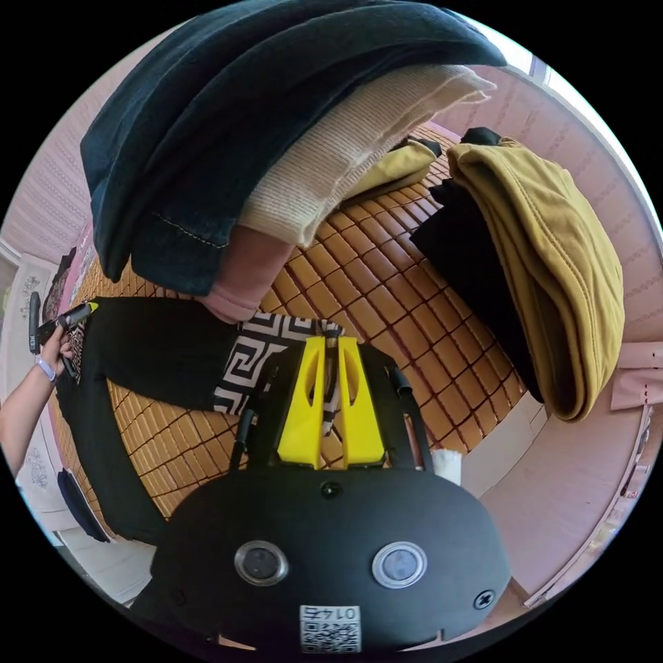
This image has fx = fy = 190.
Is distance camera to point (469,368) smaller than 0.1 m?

No

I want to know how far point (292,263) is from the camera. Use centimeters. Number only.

20.2

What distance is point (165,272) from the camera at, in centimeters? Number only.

10.3

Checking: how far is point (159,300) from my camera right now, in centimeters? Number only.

21.0

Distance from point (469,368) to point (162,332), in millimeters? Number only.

368

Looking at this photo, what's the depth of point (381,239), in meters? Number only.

0.199

